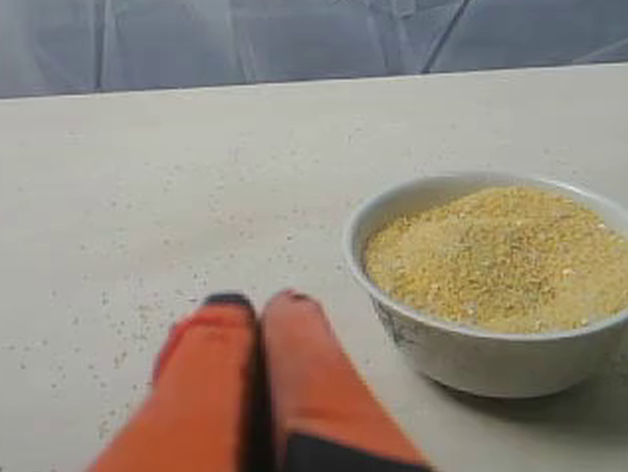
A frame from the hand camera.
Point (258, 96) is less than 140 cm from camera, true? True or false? True
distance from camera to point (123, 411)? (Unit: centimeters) ~41.7 cm
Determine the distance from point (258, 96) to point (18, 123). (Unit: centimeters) ~16.7 cm
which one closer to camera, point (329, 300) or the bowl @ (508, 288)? The bowl @ (508, 288)
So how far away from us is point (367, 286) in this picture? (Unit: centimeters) ~39.1 cm
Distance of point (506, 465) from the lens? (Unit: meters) ~0.387 m
